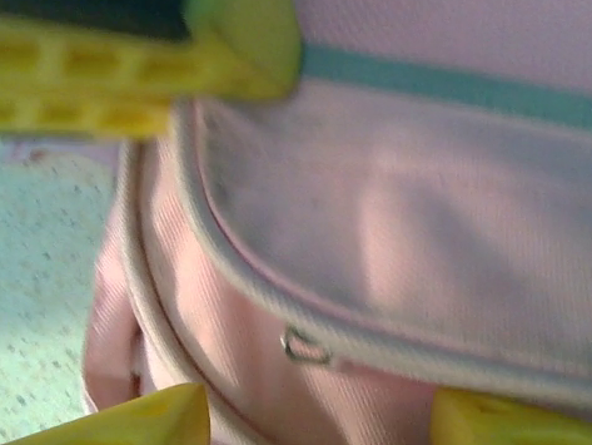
depth margin pixel 24,370 over pixel 580,222 (cm): 13.2
farther from viewpoint pixel 252,405 vs pixel 88,300: pixel 88,300
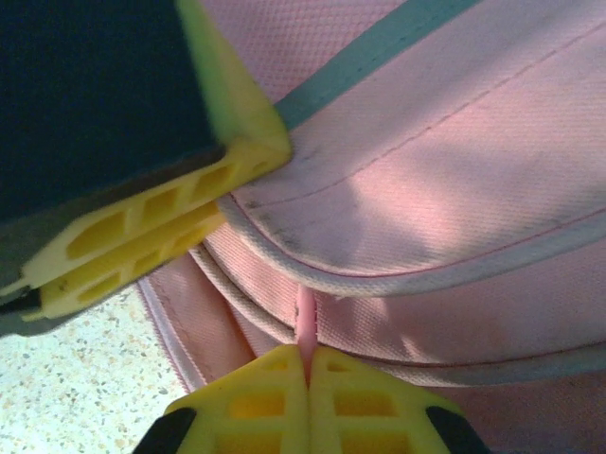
depth margin pixel 56,411 over pixel 304,410 (cm): 12.5
farther from viewpoint pixel 362,279 vs pixel 205,297: pixel 205,297
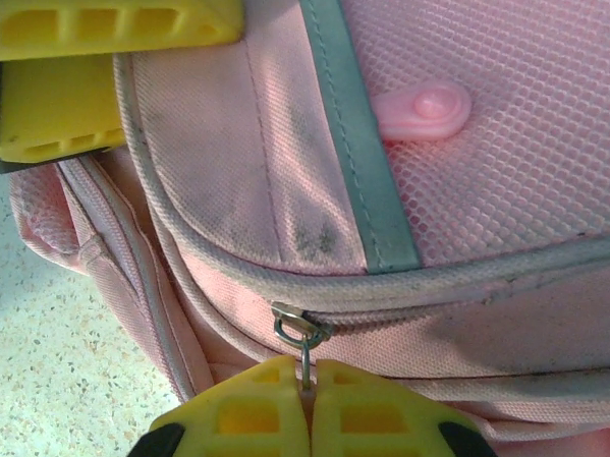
depth margin pixel 15,69 over pixel 178,413 (cm): 4.1
farther from viewpoint pixel 1,296 vs pixel 301,320: pixel 1,296
